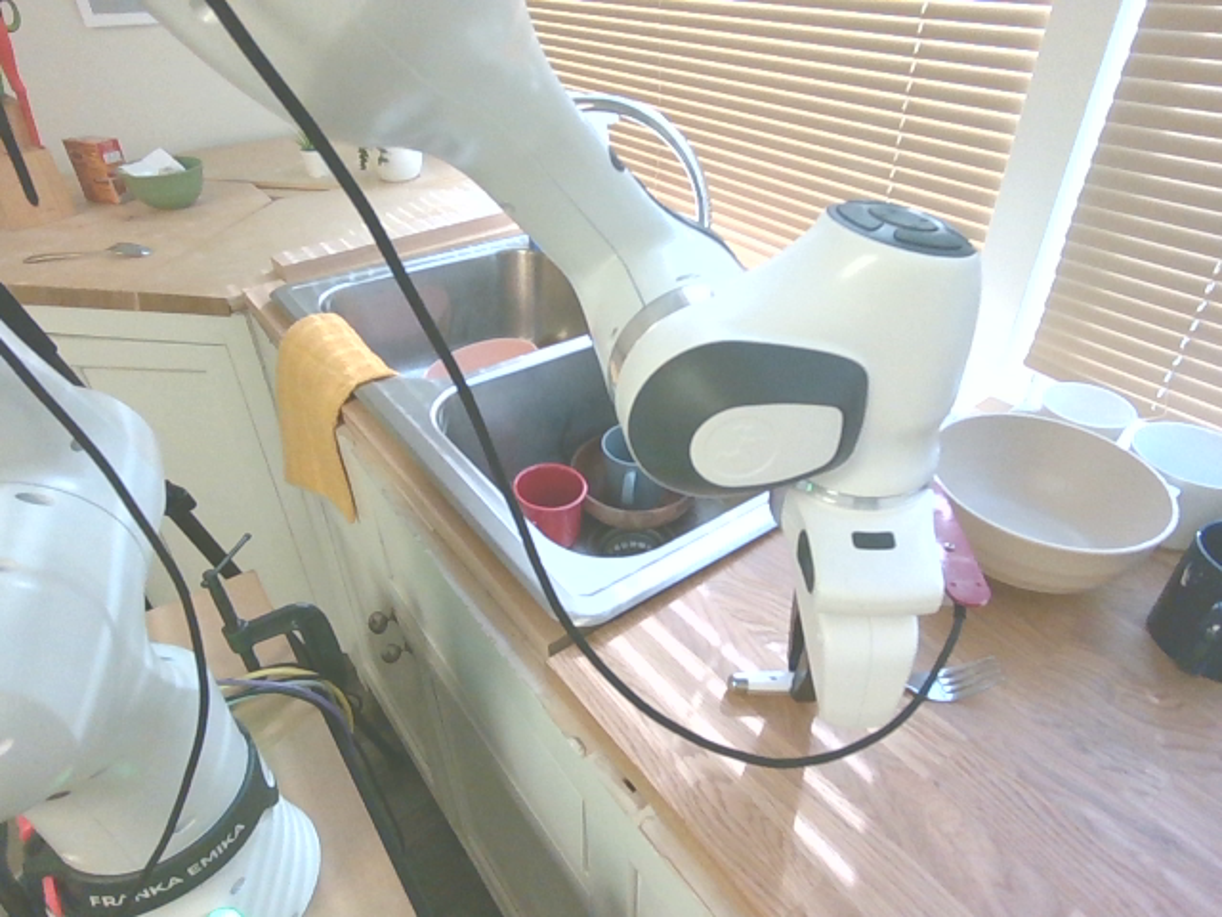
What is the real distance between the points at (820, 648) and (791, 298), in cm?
18.0
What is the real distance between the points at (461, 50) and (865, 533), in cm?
28.5
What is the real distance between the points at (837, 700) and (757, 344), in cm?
19.8
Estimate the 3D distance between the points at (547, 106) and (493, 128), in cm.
2.9
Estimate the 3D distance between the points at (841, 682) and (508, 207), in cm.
29.7
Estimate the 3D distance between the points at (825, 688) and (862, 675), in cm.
2.0
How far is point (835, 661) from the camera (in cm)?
38.3
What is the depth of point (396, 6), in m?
0.22
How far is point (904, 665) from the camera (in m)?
0.38
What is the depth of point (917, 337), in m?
0.33
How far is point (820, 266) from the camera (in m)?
0.33
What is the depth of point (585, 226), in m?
0.39
